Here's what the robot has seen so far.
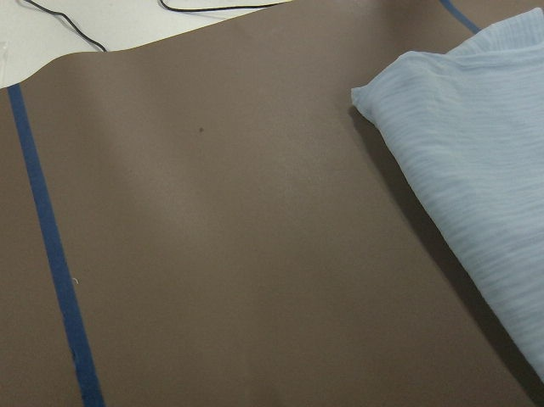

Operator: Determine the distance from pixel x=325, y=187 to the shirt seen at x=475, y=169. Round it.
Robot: 11 cm
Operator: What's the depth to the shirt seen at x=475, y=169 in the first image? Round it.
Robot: 29 cm
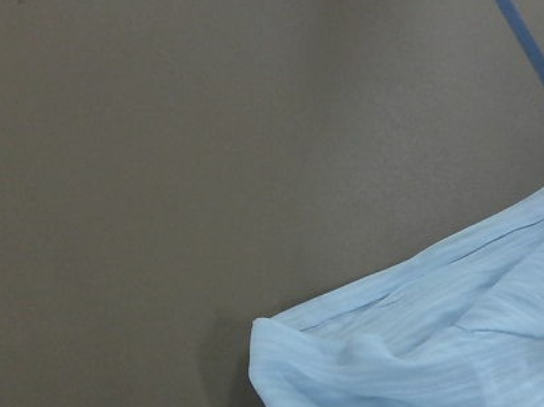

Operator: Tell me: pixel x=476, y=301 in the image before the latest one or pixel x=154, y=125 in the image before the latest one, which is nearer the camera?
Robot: pixel x=476, y=301 in the image before the latest one
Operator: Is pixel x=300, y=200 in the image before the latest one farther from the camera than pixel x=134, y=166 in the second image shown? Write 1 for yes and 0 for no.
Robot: 0
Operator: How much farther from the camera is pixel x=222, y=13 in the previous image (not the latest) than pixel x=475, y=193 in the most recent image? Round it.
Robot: 22 cm
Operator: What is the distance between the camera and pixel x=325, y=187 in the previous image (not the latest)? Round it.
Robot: 28 cm
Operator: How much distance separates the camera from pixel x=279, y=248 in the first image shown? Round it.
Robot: 25 cm
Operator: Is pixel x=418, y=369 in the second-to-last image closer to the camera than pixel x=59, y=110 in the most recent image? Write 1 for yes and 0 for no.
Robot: 1
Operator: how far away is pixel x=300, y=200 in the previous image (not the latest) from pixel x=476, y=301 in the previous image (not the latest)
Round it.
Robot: 13 cm
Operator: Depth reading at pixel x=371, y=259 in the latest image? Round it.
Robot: 31 cm
